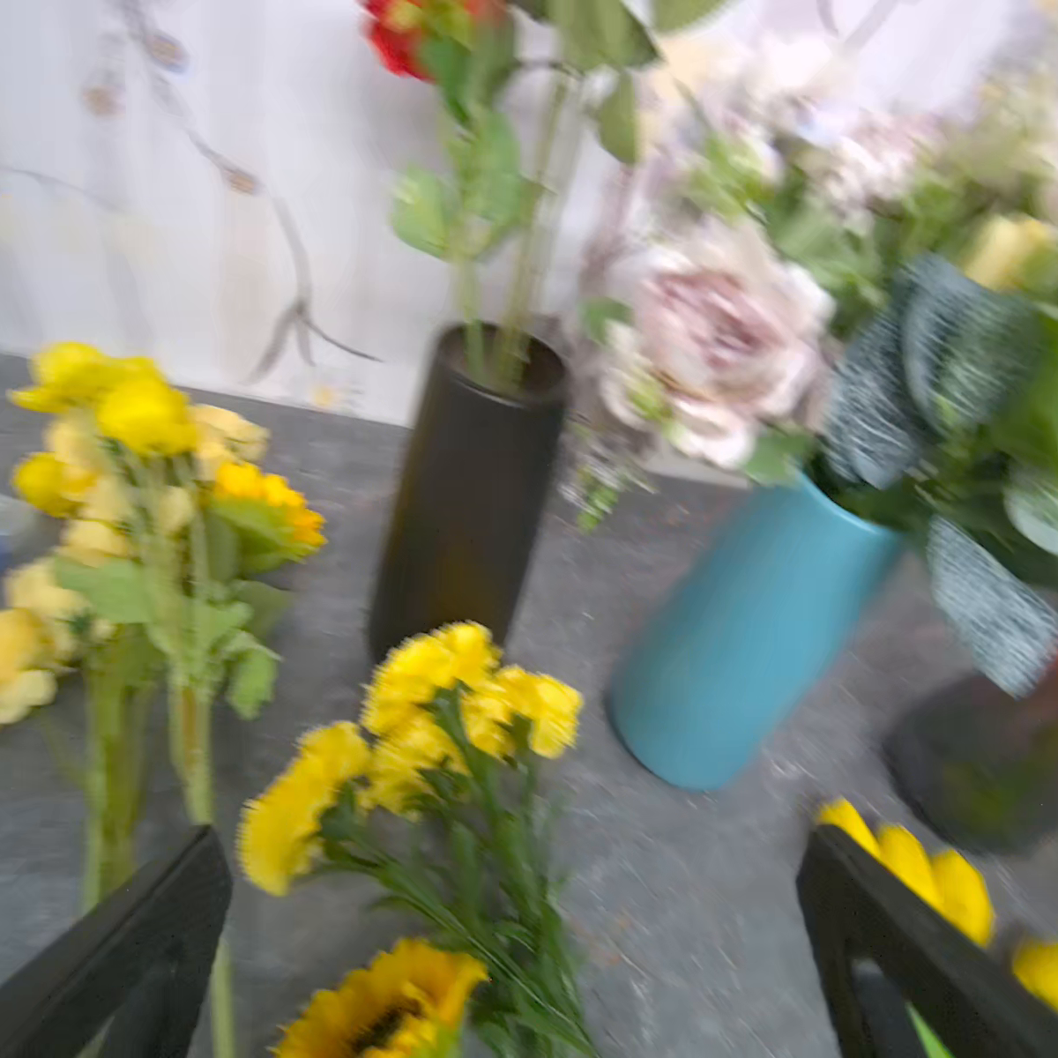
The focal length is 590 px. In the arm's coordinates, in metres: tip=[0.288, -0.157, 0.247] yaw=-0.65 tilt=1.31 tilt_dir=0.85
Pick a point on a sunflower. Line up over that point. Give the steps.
Sunflower: at (395, 1008)
Spot straight below the gripper: below the picture
Offset right in the picture ≈ 0.010 m
Offset up in the picture ≈ 0.019 m
Picture right, in the arm's axes = (cos(yaw), sin(yaw)) = (cos(-0.65), sin(-0.65)) = (0.796, -0.605)
Picture up, in the arm's axes = (-sin(yaw), cos(yaw)) = (0.605, 0.796)
Move = offset right × picture right + offset up × picture up = 0.010 × (0.796, -0.605) + 0.019 × (0.605, 0.796) = (0.019, 0.009) m
New position = tip + move = (0.288, -0.157) + (0.019, 0.009) = (0.307, -0.148) m
Distance to move = √(0.019² + 0.009²) = 0.021 m
Lined up before the move (within 0.02 m)? 0.021 ≥ 0.02, so no
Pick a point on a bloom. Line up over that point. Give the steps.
Bloom: at (277, 824)
Spot straight below the gripper: below the picture
Offset right in the picture ≈ -0.052 m
Offset up in the picture ≈ 0.071 m
Picture right, in the arm's axes = (cos(yaw), sin(yaw)) = (cos(-0.65), sin(-0.65)) = (0.796, -0.605)
Picture up, in the arm's axes = (-sin(yaw), cos(yaw)) = (0.605, 0.796)
Move = offset right × picture right + offset up × picture up = -0.052 × (0.796, -0.605) + 0.071 × (0.605, 0.796) = (0.002, 0.088) m
New position = tip + move = (0.288, -0.157) + (0.002, 0.088) = (0.290, -0.069) m
Distance to move = √(0.002² + 0.088²) = 0.088 m
Lined up before the move (within 0.02 m)? 0.088 ≥ 0.02, so no
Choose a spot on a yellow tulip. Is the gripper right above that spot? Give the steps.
Yellow tulip: at (1053, 957)
Spot straight below the gripper: below the picture
Offset right in the picture ≈ 0.377 m
Offset up in the picture ≈ 0.057 m
Picture right, in the arm's axes = (cos(yaw), sin(yaw)) = (cos(-0.65), sin(-0.65)) = (0.796, -0.605)
Picture up, in the arm's axes = (-sin(yaw), cos(yaw)) = (0.605, 0.796)
Move = offset right × picture right + offset up × picture up = 0.377 × (0.796, -0.605) + 0.057 × (0.605, 0.796) = (0.335, -0.183) m
New position = tip + move = (0.288, -0.157) + (0.335, -0.183) = (0.623, -0.340) m
Distance to move = √(0.335² + (-0.183)²) = 0.382 m
Lined up (within 0.02 m)? 0.382 ≥ 0.02, so no
